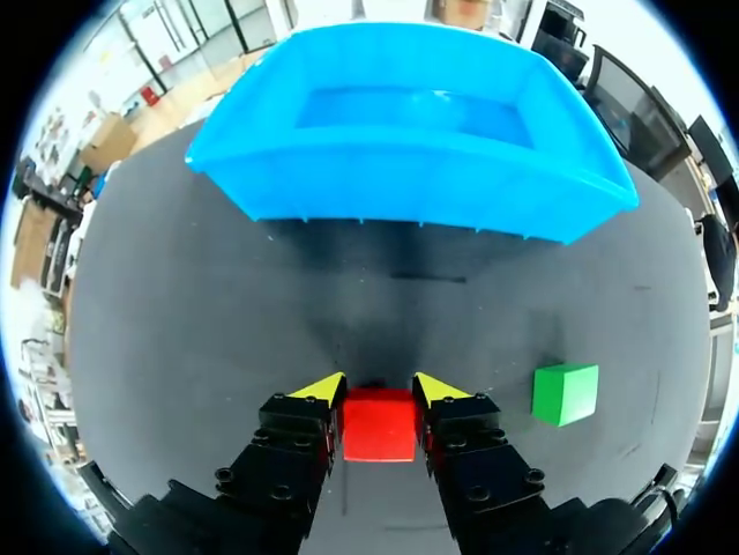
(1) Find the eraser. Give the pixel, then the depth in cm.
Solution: Can't see any eraser
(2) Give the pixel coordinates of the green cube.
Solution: (566,393)
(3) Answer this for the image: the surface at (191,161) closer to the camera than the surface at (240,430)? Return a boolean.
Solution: True
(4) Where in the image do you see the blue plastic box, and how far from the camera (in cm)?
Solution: (404,172), 9.4 cm
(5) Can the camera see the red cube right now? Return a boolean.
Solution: True
